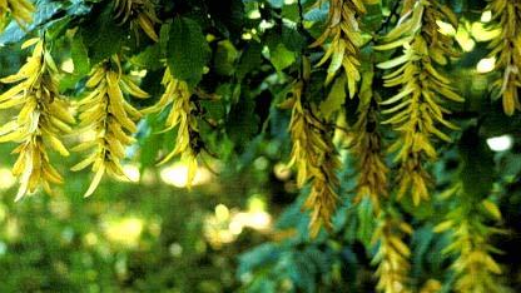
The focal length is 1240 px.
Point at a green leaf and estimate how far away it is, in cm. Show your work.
Pixel: (187, 50)
Edges: (183, 18), (192, 87)
Apparent span = √((192 − 183)² + (87 − 18)²) = 70 px
Physical span ≈ 3.8 cm
Distance = focal length × physical span / apparent span = 1240 × 3.8 / 70 = 67.3 cm
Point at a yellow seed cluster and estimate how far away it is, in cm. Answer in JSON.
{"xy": [417, 88], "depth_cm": 67.9}
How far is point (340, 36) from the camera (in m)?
0.659
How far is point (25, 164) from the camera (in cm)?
66.4
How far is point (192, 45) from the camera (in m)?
0.676
